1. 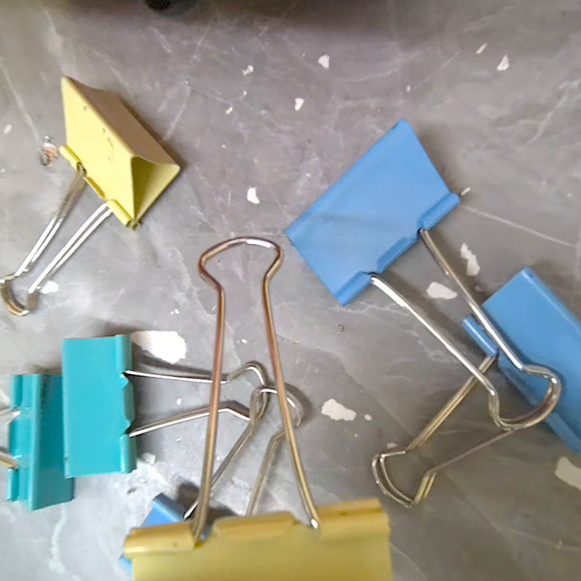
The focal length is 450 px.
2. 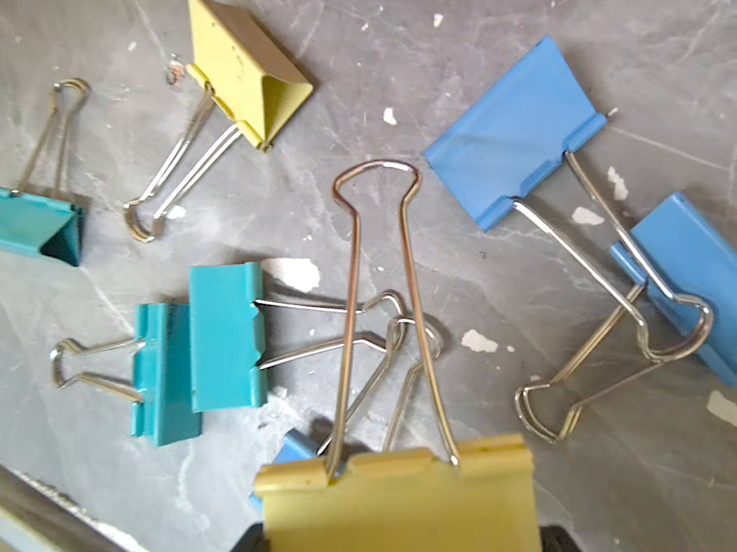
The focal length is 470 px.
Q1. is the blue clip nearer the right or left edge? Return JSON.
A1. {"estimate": "right"}

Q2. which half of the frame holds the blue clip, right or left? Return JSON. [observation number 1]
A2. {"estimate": "right"}

